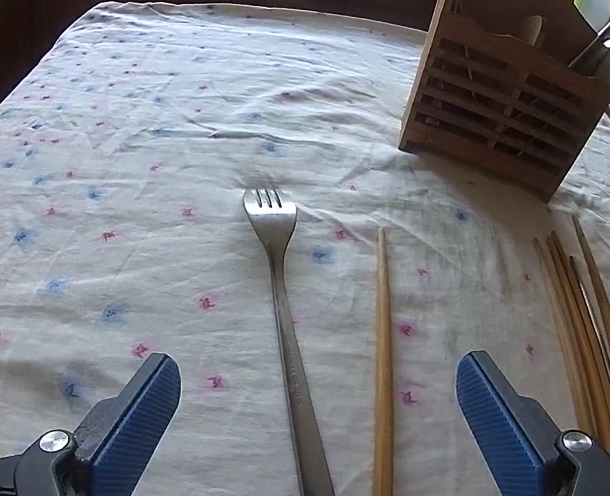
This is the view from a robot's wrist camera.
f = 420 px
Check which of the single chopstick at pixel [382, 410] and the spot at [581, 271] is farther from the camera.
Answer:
the spot at [581, 271]
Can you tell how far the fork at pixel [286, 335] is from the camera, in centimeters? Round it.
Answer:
19 centimeters
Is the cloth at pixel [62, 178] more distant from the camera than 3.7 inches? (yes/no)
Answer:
yes
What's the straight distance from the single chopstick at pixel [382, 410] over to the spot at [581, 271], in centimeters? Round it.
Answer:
20 centimeters
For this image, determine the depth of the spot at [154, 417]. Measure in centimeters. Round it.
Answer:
9 centimeters
